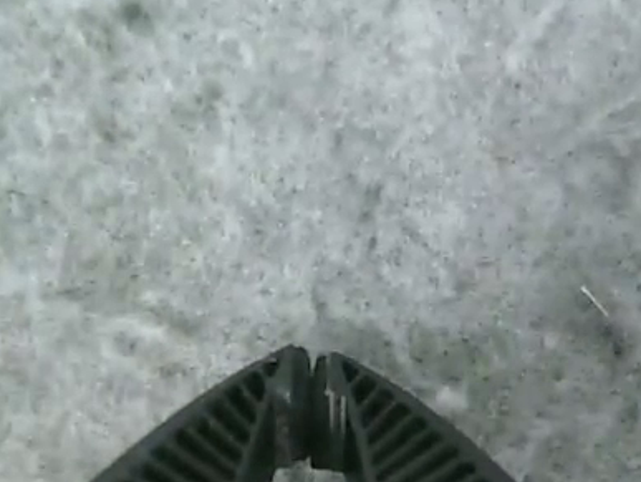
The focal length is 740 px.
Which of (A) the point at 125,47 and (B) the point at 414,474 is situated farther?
(A) the point at 125,47

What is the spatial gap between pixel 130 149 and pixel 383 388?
0.198ft

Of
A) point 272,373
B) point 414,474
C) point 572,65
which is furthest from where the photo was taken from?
point 572,65

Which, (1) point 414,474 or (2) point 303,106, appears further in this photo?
(2) point 303,106

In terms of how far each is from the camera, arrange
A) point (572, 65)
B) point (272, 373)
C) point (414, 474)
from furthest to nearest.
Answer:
point (572, 65) > point (272, 373) > point (414, 474)

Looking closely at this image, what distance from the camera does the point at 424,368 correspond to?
5.33 inches

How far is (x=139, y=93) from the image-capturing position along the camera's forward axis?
0.133 m

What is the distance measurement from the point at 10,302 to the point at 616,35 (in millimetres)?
121

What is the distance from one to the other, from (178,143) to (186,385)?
0.042 metres

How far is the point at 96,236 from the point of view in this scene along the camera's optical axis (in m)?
0.131

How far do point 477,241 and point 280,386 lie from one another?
0.049 metres

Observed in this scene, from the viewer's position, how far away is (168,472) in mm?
96

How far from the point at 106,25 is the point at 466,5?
0.214 ft

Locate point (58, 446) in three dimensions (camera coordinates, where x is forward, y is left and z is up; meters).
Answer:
(0.128, 0.043, -0.034)

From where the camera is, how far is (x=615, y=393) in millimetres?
139

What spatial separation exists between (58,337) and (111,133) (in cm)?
3.6

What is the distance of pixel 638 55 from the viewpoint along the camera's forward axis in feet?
0.469

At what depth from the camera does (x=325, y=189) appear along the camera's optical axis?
0.136 m

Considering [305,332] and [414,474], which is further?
[305,332]

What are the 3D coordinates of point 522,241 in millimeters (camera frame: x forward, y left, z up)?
(139, -38, 0)

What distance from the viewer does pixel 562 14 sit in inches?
5.59

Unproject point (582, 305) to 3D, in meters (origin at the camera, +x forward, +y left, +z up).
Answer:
(0.139, -0.050, -0.012)

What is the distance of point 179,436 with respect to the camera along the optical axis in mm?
104
